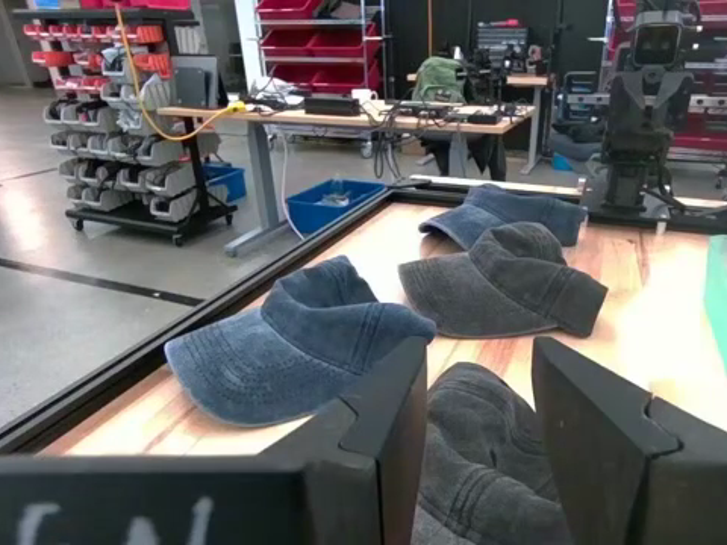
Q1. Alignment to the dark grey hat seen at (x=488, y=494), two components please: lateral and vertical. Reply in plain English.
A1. Go 1.4 centimeters right and 11.8 centimeters down.

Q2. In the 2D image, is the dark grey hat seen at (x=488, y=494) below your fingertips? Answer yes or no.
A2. Yes.

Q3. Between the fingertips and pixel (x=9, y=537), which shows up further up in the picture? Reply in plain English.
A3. The fingertips are further up in the picture.

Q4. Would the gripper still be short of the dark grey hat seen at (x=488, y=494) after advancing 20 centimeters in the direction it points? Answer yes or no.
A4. No

